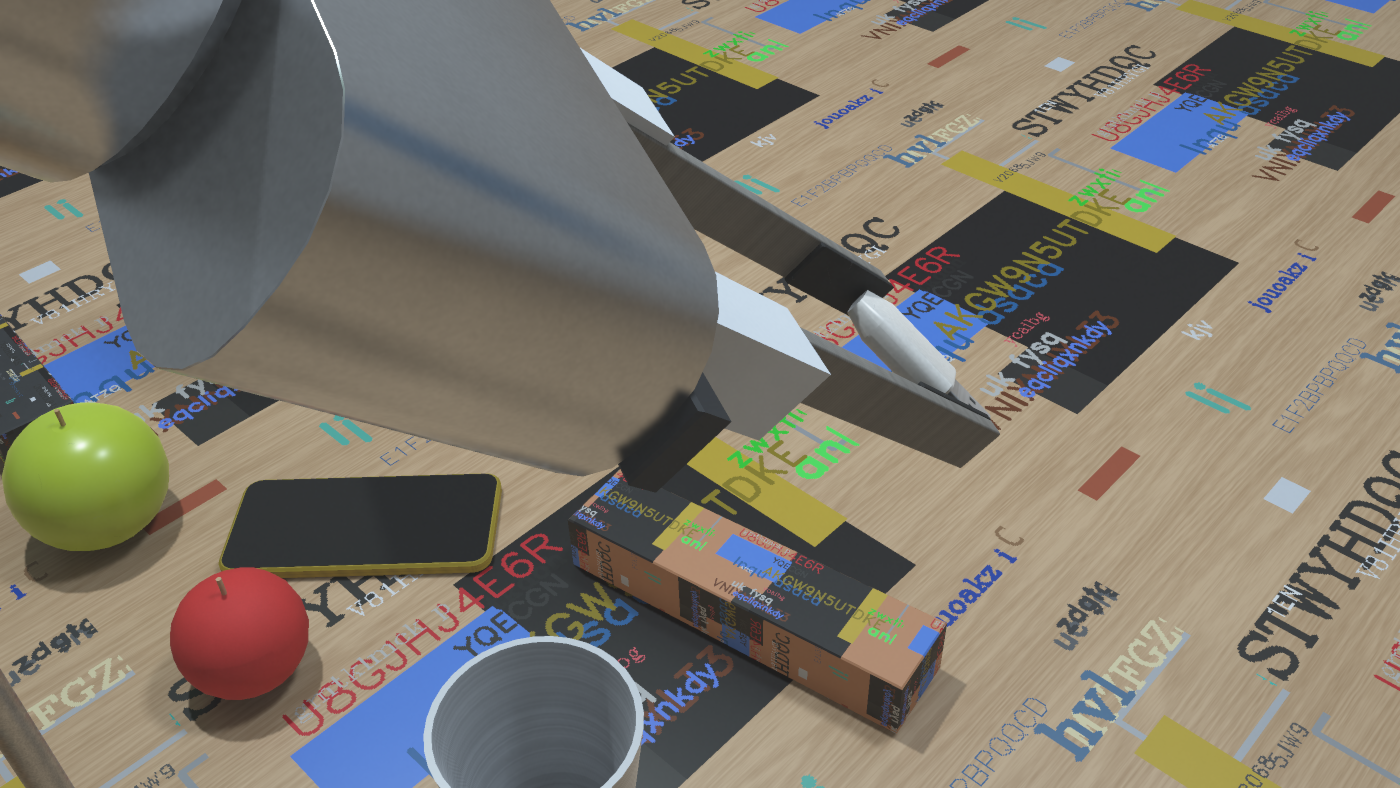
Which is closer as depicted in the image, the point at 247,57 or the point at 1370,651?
the point at 247,57

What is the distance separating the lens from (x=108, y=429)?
0.665 metres

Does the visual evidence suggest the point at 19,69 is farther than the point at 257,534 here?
No

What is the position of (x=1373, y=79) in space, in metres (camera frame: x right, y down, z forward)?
(0.565, -0.264, 1.066)

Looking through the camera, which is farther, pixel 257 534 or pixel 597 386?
pixel 257 534

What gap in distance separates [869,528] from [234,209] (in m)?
0.602

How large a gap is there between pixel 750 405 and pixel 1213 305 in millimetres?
735

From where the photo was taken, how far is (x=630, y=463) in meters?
0.147

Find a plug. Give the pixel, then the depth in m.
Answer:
[905,347], 0.257 m

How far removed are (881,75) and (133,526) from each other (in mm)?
710

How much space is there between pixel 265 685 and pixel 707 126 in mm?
602

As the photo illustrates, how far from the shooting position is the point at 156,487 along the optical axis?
26.77 inches

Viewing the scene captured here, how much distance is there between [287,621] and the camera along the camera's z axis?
598 millimetres

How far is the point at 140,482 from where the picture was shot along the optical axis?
0.668 metres

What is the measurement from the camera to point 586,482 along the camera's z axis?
726 mm

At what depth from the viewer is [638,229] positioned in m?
0.136

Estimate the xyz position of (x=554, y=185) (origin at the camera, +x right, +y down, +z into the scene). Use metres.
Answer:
(-0.014, -0.021, 0.126)

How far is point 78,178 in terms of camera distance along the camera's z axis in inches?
39.30
